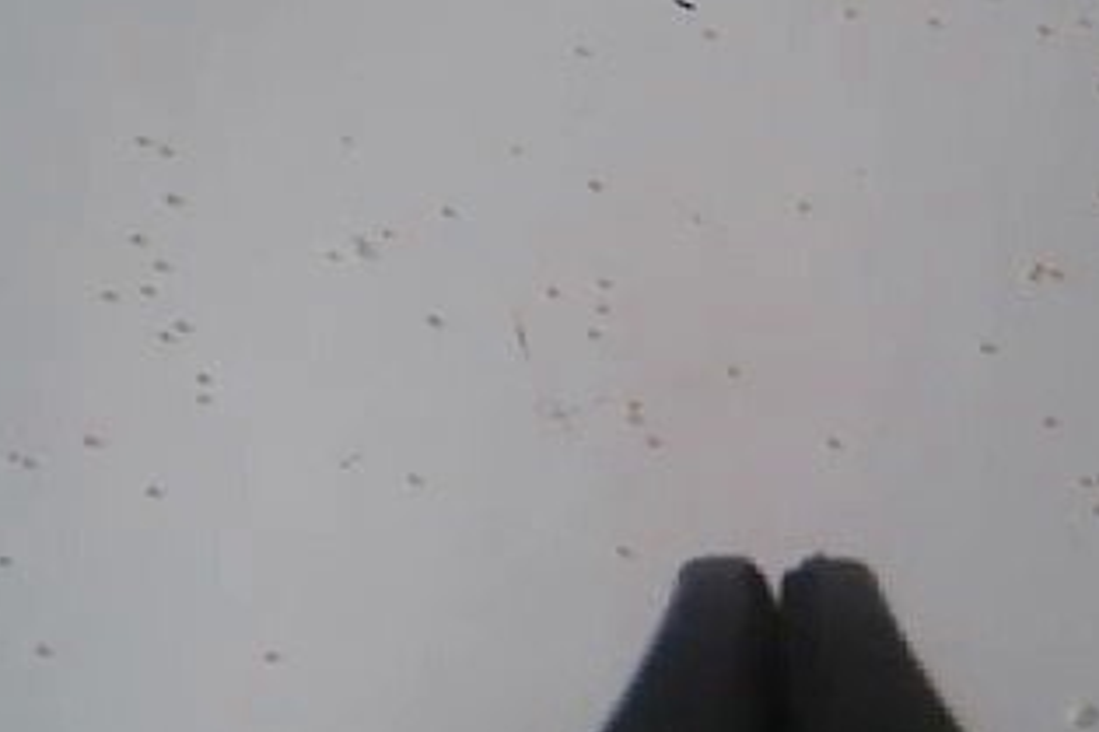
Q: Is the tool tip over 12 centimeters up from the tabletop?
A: Yes.
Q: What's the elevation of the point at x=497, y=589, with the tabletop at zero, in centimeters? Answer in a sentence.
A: It's 0.0 centimeters up.
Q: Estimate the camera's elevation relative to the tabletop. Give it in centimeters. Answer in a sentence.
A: It's 29.4 centimeters up.
